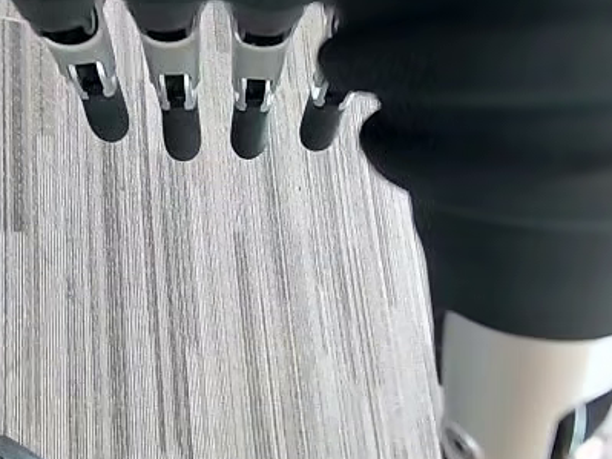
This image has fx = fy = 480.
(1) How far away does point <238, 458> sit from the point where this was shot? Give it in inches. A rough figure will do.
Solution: 24 inches
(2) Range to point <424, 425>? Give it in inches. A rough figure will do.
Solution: 31 inches
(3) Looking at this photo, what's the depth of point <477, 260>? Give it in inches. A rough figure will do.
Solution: 3 inches
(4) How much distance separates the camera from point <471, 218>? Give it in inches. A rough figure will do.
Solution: 3 inches
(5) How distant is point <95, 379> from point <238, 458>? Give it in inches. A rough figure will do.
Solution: 8 inches
